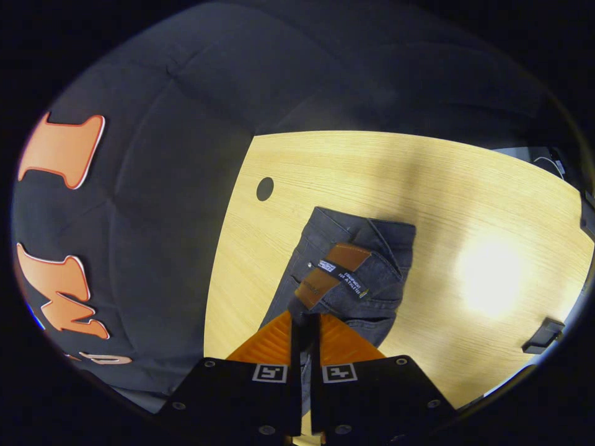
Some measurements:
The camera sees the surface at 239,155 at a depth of 0.477 m.
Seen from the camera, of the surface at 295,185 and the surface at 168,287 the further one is the surface at 168,287.
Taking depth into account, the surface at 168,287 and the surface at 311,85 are 0.766 m apart.
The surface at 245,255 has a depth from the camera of 0.406 m.
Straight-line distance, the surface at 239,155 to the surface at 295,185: 0.237 m.
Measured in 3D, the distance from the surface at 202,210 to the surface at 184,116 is 0.264 m.
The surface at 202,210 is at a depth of 0.446 m.
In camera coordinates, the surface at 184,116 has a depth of 0.320 m.
